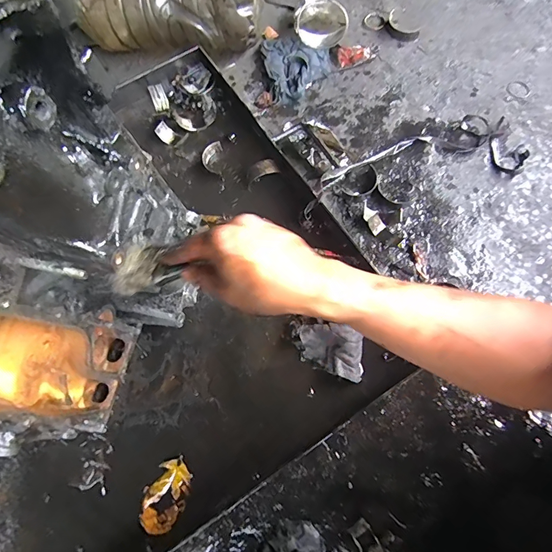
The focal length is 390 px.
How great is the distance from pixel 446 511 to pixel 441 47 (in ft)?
2.696

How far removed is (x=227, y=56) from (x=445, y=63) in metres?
0.436

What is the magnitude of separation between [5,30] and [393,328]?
0.962ft

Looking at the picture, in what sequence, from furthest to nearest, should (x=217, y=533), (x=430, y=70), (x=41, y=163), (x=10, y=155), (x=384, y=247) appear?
(x=430, y=70)
(x=384, y=247)
(x=217, y=533)
(x=41, y=163)
(x=10, y=155)

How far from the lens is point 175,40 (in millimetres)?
717

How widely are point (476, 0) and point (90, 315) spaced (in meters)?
0.958

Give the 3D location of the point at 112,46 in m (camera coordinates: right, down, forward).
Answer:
(-0.314, -0.444, 0.745)

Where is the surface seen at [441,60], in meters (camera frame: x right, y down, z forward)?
(0.331, -0.430, 0.732)

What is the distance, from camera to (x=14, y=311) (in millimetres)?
364

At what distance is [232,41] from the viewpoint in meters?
0.694

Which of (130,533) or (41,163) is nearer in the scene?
(41,163)

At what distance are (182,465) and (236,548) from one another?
0.126 meters

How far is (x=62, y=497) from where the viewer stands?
571 mm

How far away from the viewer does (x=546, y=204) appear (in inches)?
24.38

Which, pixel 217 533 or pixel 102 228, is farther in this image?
pixel 217 533

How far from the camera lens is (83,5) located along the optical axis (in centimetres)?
67.7

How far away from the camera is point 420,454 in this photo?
53.3 cm

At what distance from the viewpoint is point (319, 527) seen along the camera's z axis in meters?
0.528

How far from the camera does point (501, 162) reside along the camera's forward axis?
65.3 cm

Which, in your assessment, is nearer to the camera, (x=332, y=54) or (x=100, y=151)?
(x=100, y=151)

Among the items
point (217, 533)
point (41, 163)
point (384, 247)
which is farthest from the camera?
point (384, 247)

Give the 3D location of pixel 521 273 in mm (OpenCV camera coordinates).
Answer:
(387, -4, 590)

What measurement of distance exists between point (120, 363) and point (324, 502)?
346mm
